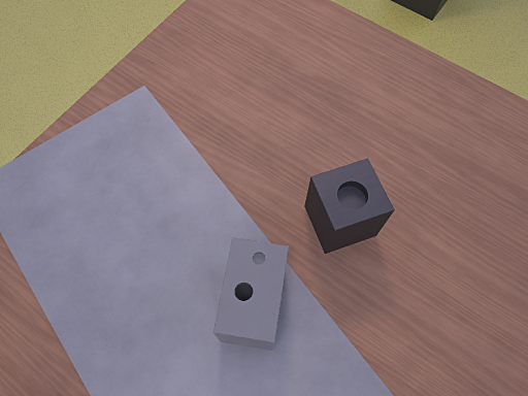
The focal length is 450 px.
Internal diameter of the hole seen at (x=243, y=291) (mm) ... 17mm
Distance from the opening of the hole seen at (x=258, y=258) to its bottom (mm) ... 4mm
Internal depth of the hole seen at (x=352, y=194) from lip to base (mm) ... 12mm
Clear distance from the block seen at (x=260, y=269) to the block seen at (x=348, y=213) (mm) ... 46mm
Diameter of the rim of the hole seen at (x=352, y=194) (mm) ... 30mm
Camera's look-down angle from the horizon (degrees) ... 66°
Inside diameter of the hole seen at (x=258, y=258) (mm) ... 12mm
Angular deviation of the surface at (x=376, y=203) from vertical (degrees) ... 90°
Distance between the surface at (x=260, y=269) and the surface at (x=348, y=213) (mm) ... 100mm
